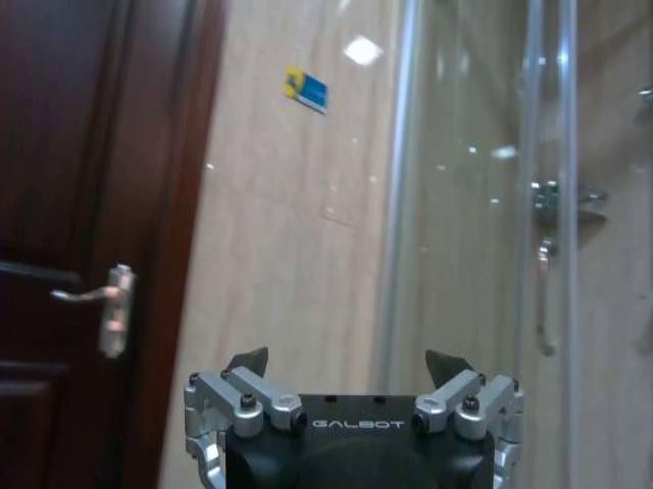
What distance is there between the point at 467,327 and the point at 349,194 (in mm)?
540

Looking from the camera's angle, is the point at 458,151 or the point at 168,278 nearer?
the point at 168,278

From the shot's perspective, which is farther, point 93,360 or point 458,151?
point 458,151

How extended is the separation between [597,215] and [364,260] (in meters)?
0.922

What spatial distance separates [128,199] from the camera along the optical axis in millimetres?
718

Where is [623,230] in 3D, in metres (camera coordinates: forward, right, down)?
(1.122, 0.989, -0.049)

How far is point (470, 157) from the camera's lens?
1.149 metres

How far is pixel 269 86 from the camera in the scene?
2.585 ft

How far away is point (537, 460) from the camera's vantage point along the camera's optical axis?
48.50 inches

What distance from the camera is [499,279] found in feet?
3.916

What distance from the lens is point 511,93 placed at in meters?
1.288

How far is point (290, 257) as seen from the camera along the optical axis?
31.36 inches

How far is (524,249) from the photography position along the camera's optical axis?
63.2cm

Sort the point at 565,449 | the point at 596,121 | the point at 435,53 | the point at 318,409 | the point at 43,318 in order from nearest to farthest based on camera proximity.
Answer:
the point at 318,409 → the point at 565,449 → the point at 43,318 → the point at 435,53 → the point at 596,121

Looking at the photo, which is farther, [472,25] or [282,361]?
[472,25]

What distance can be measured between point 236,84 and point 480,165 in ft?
2.791

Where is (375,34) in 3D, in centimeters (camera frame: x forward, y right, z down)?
(95.1, 12.9, -46.2)

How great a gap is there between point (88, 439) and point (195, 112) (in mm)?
538

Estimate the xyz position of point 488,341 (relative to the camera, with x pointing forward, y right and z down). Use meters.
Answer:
(1.137, 0.537, 0.235)

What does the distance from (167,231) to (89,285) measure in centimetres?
18.8

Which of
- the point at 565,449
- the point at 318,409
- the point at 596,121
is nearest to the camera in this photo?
the point at 318,409

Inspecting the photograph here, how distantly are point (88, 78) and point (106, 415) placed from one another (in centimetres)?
52.3

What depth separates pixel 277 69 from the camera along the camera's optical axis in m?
0.798
